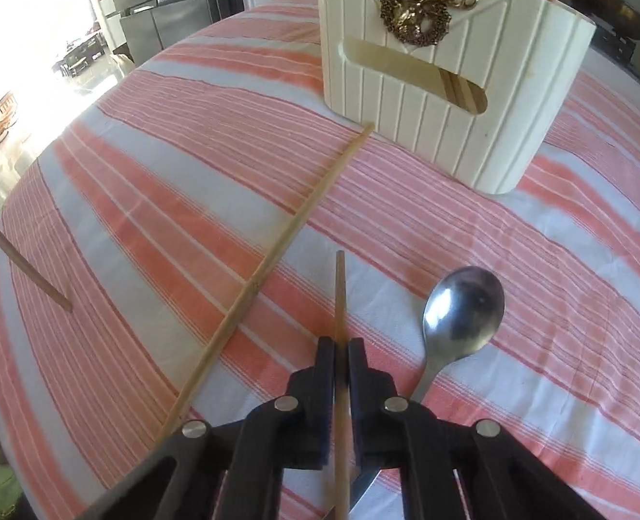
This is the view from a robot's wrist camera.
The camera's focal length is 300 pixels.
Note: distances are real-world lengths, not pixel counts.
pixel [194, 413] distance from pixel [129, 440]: 4.5 centimeters.
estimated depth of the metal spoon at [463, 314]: 11.2 centimeters.
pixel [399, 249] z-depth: 14.8 centimeters.
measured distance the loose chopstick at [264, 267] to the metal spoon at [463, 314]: 9.6 centimeters.
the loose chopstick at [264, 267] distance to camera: 14.7 centimeters.
